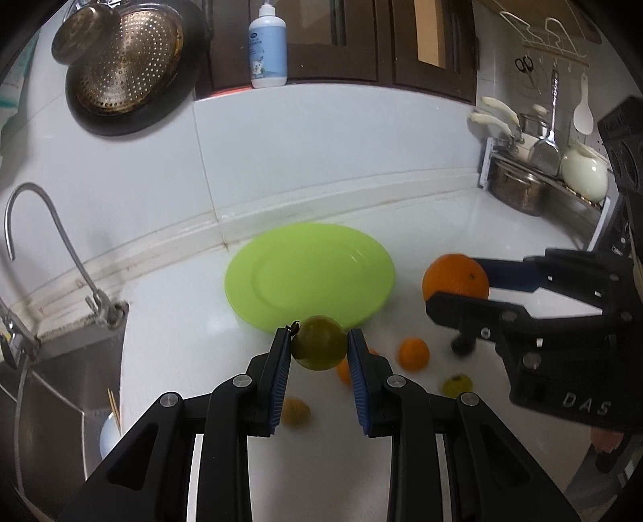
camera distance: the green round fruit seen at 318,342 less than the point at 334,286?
yes
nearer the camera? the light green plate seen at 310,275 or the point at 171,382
point at 171,382
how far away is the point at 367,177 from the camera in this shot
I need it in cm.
45.7
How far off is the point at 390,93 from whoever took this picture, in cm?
35.8
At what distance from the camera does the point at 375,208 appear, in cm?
47.7
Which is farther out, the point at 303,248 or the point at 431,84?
point at 431,84
